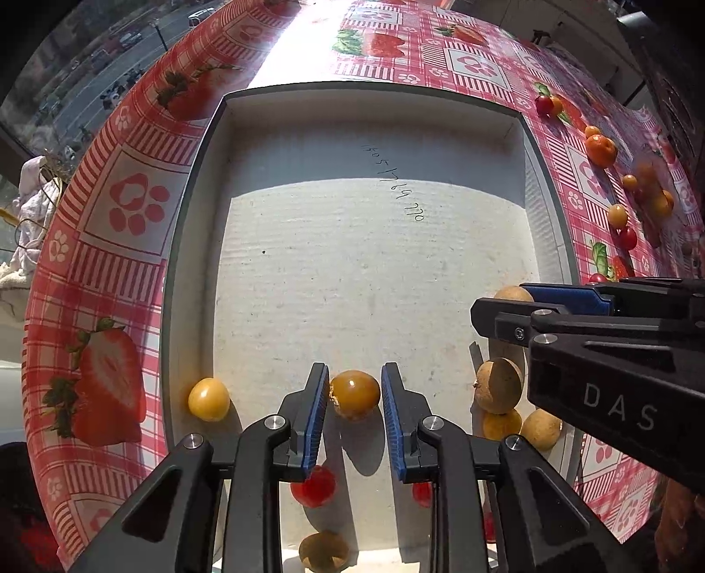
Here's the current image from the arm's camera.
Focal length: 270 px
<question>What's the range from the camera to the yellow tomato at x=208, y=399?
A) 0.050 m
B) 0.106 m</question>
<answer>B)</answer>
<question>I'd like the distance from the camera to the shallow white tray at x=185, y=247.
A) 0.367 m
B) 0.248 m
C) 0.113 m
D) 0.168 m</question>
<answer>C)</answer>
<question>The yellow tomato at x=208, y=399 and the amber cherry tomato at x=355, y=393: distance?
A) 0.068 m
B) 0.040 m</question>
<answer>A)</answer>
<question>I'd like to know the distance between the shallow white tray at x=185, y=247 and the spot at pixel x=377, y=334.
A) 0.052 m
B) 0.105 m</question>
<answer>B)</answer>
